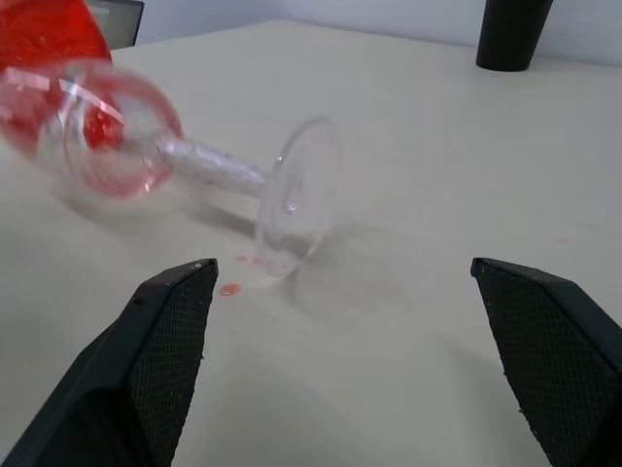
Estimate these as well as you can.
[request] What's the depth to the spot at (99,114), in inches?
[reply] 8
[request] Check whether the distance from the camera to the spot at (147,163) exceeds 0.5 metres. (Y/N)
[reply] N
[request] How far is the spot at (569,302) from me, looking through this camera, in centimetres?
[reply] 7
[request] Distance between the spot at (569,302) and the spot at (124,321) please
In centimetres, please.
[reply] 8
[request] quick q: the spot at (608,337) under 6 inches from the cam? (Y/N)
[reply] Y
